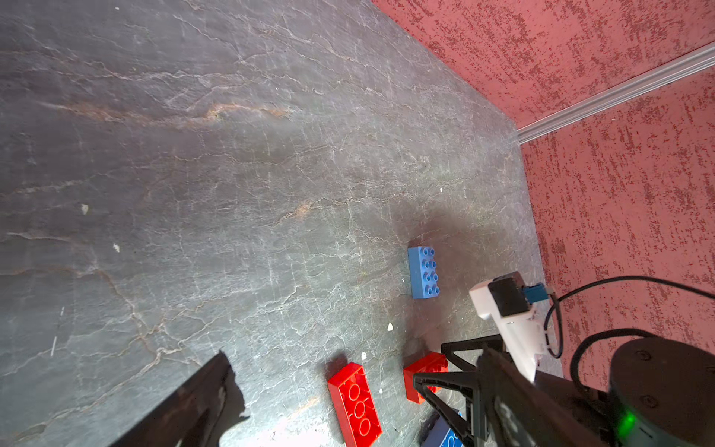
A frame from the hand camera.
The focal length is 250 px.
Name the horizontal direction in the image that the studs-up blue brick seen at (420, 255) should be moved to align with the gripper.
left
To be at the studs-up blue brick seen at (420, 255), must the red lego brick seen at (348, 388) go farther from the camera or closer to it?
farther
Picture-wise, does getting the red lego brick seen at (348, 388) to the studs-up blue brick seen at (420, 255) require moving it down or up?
up
